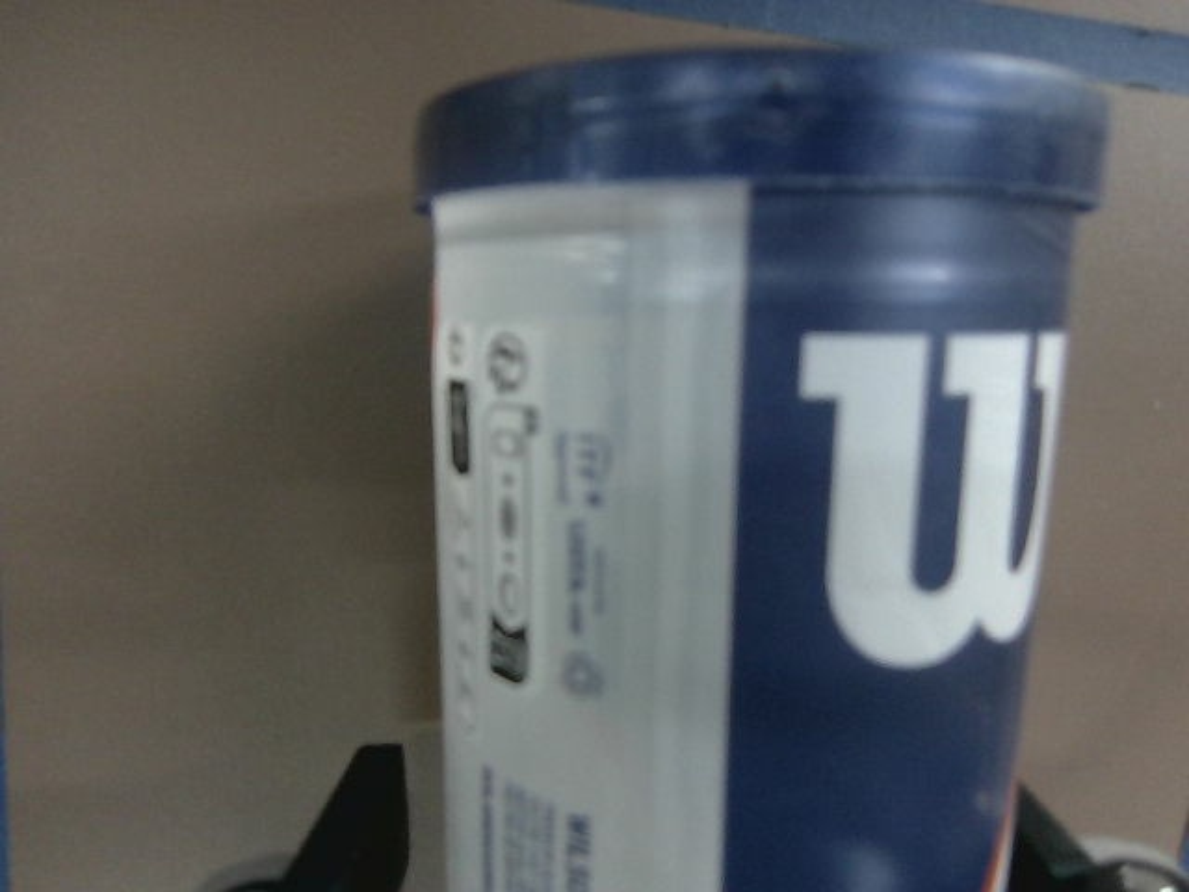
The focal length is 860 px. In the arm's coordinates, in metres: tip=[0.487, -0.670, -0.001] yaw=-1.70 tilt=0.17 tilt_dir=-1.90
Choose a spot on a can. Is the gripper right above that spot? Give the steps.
Can: pixel (749, 287)
Where the gripper would land: (662, 759)
Offset right in the picture ≈ -0.007 m, ignoring height (the point only appears right of the landing spot because of the viewpoint)
Offset up in the picture ≈ 0.083 m
Picture right, in the arm's axes = (cos(yaw), sin(yaw)) = (cos(-1.70), sin(-1.70)) = (-0.129, -0.992)
Picture up, in the arm's axes = (-sin(yaw), cos(yaw)) = (0.992, -0.129)
Move = offset right × picture right + offset up × picture up = -0.007 × (-0.129, -0.992) + 0.083 × (0.992, -0.129) = (0.083, -0.004) m
New position = tip + move = (0.487, -0.670) + (0.083, -0.004) = (0.570, -0.674) m
Length of the move = √(0.083² + (-0.004)²) = 0.083 m
Lined up (within 0.02 m)? 0.083 ≥ 0.02, so no
